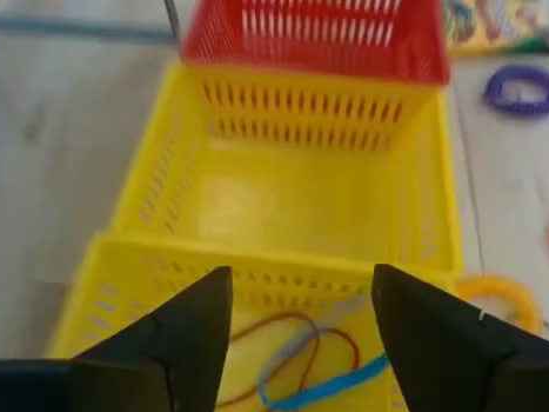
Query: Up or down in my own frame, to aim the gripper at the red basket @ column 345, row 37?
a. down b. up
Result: b
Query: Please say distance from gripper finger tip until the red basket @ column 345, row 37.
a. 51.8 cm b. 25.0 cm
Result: b
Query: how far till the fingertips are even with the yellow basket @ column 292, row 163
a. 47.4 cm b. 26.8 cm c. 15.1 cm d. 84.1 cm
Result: c
